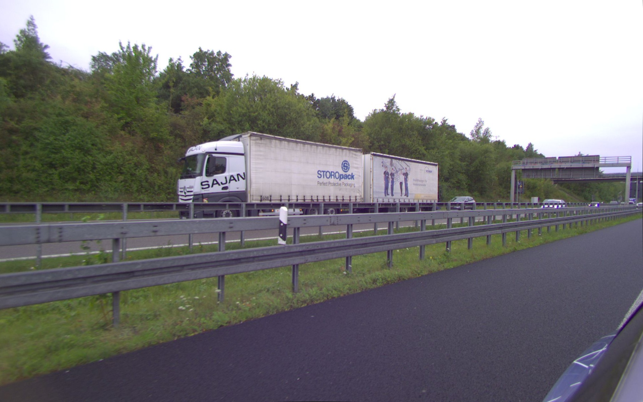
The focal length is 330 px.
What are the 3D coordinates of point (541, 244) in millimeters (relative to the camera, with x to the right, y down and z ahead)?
(7482, 1512, 11117)

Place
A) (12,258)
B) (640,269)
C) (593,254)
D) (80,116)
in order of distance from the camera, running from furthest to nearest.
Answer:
1. (80,116)
2. (593,254)
3. (640,269)
4. (12,258)

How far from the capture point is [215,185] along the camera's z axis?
45.6ft

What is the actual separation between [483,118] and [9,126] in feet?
259

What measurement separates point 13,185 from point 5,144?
8.71ft

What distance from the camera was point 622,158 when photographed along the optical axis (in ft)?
166

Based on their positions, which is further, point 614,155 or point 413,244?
point 614,155

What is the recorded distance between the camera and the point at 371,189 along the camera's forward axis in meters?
20.8

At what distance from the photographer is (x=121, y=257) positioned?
21.6ft

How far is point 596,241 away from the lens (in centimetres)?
1211

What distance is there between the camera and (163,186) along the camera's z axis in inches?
1002

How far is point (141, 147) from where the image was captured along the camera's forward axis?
94.1ft

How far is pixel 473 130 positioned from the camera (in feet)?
249

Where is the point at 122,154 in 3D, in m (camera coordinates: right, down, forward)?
(-14.18, -2.94, 24.14)

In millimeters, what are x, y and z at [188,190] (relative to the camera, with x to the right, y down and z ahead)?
(-5764, -307, 14876)

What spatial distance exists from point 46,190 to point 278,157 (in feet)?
53.1

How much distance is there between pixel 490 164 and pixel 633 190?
19521mm

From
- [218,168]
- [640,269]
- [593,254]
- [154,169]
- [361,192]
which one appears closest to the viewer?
[640,269]

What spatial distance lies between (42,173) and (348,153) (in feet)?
64.3

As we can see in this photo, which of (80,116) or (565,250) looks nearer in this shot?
(565,250)

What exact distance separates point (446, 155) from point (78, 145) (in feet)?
145

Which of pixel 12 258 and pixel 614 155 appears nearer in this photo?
pixel 12 258

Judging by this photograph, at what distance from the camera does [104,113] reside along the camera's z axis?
25133mm
